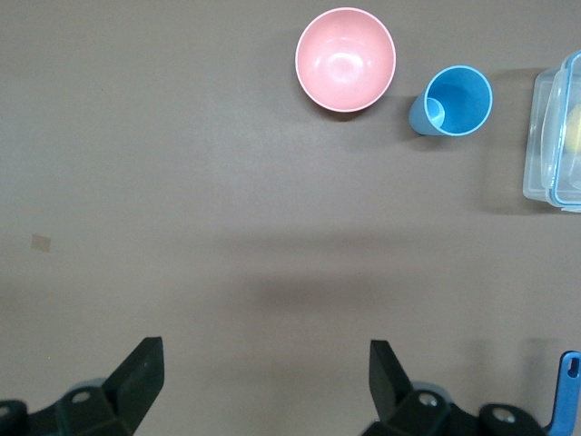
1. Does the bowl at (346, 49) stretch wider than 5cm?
yep
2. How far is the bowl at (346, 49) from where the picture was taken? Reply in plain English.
49.9cm.
